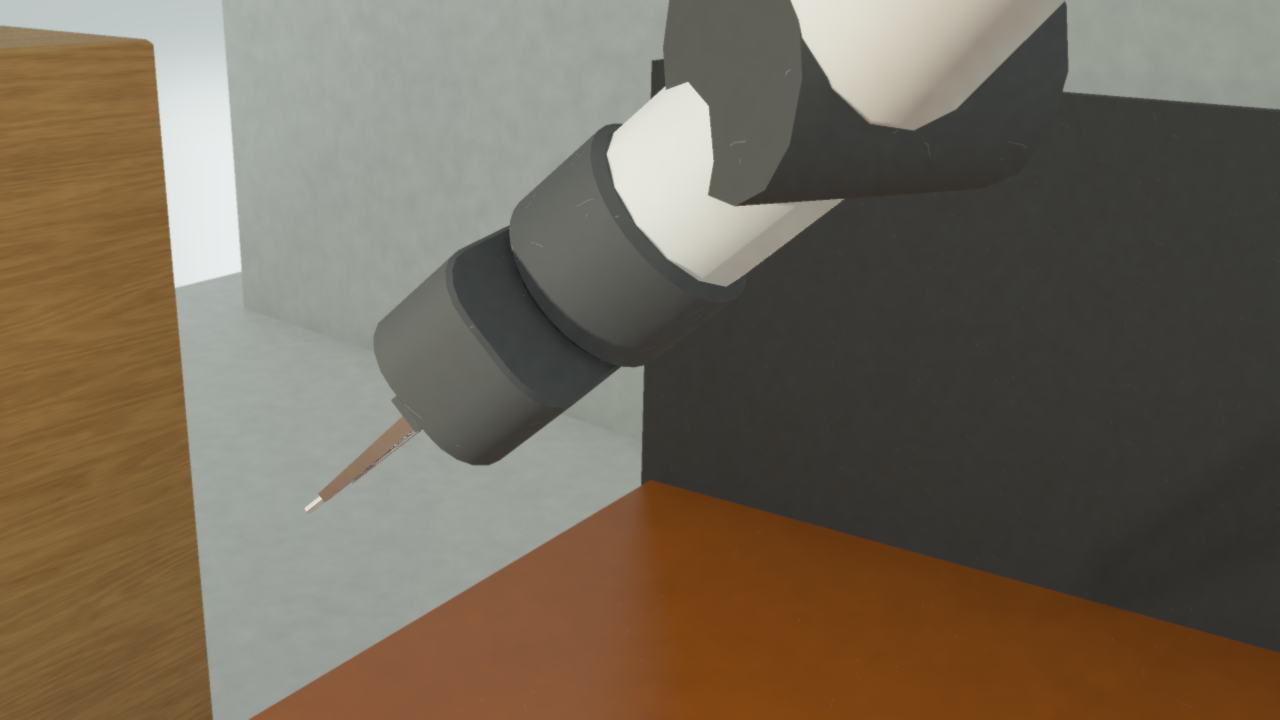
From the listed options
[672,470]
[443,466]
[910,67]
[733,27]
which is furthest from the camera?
[443,466]

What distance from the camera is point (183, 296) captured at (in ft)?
17.902

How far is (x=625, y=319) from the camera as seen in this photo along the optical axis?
38.7cm

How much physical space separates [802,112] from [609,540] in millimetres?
992

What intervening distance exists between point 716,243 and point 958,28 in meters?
0.117

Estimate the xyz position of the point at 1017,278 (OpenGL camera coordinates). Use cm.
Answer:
(32.8, 7.1, -114.8)

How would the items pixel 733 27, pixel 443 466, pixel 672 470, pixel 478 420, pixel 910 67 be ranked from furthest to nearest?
pixel 443 466 > pixel 672 470 > pixel 478 420 > pixel 733 27 > pixel 910 67

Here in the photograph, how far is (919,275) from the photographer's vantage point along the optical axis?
1.197 meters

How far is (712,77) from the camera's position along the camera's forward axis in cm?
35.3

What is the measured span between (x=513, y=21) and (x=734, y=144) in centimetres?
378.7

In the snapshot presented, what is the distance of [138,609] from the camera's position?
1228 mm

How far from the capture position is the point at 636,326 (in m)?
0.389

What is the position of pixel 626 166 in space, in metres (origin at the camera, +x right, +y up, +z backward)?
(-0.004, 0.055, -0.375)

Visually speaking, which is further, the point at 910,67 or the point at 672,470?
the point at 672,470

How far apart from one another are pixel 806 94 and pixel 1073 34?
2.808m

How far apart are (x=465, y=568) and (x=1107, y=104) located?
238.1 cm

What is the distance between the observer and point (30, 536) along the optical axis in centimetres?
111.7

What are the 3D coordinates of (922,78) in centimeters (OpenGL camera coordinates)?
(6.4, 6.3, -29.7)

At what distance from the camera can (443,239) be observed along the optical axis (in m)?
4.417

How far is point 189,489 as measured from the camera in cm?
125.2

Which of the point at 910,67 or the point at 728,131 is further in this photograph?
the point at 728,131

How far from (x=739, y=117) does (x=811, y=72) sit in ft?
0.106
